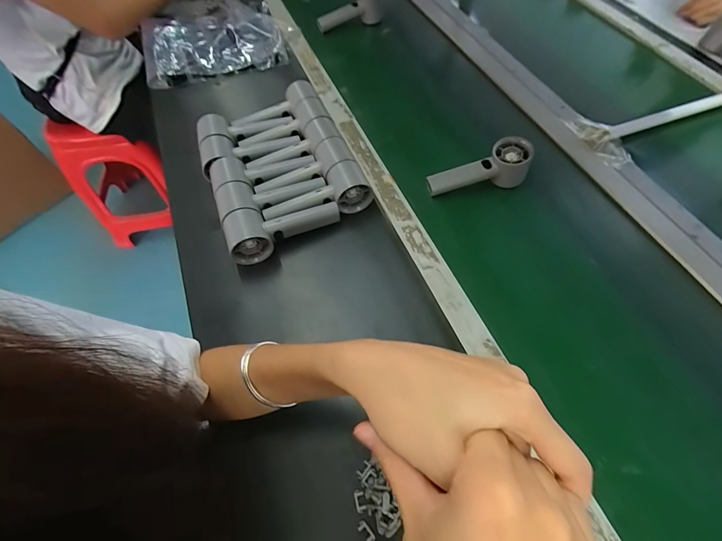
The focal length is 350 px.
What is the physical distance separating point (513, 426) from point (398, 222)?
390mm

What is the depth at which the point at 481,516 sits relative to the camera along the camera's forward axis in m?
0.129

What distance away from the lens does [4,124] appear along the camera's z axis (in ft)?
3.658

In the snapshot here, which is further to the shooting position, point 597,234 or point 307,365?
point 597,234

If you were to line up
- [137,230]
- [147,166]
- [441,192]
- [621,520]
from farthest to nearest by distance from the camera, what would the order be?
[137,230]
[147,166]
[441,192]
[621,520]

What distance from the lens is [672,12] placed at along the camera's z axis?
2.648 feet

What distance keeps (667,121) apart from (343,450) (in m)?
0.742

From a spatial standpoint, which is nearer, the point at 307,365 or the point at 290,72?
the point at 307,365

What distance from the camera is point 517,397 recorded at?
0.163 meters

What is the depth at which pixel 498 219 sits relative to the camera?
0.556 metres

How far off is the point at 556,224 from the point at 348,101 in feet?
1.433

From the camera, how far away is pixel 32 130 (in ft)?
3.735

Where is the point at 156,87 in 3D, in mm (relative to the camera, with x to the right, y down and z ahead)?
(-397, -356, 680)

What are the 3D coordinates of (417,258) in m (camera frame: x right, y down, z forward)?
(0.079, -0.016, 0.487)

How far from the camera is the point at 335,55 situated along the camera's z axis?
748 mm

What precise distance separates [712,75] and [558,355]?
723 mm

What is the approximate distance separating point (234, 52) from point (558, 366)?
79.8 cm

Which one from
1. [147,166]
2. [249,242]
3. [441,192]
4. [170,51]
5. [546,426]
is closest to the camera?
[546,426]

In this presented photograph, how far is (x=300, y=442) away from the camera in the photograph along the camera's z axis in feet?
1.366

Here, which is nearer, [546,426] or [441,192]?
[546,426]

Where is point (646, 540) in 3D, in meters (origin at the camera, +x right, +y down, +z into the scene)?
(0.272, 0.257, 0.332)

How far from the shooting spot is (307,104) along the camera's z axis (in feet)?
1.886

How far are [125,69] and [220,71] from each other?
1.450ft
